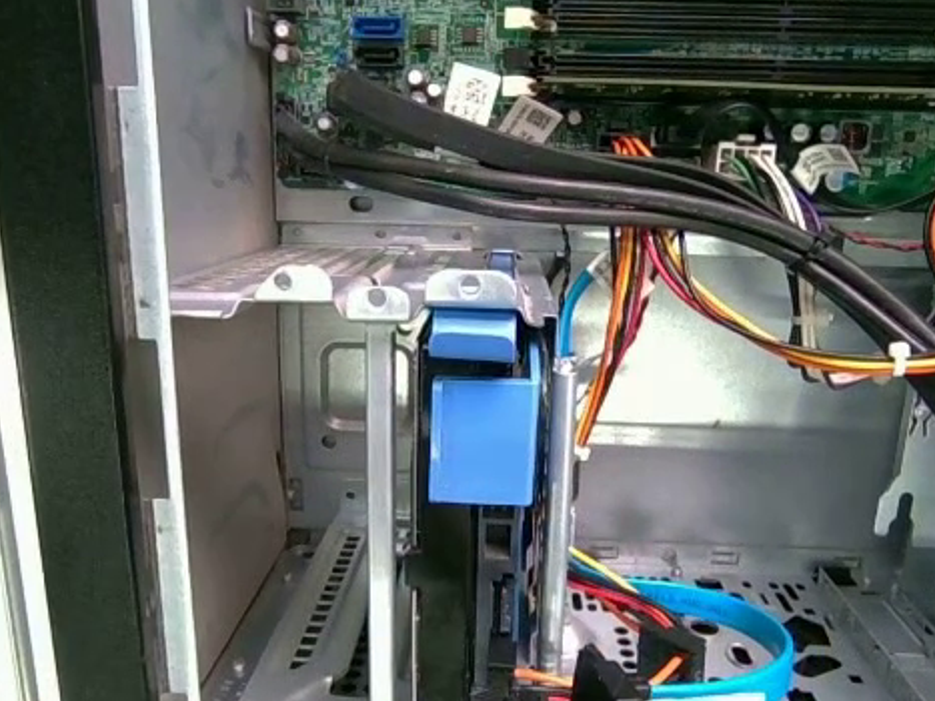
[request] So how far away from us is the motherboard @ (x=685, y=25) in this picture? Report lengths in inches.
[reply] 10.1
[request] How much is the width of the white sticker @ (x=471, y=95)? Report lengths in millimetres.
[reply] 13
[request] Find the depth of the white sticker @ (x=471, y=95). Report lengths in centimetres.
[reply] 21.0
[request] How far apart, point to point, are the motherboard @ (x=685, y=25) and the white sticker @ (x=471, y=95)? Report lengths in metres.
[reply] 0.094
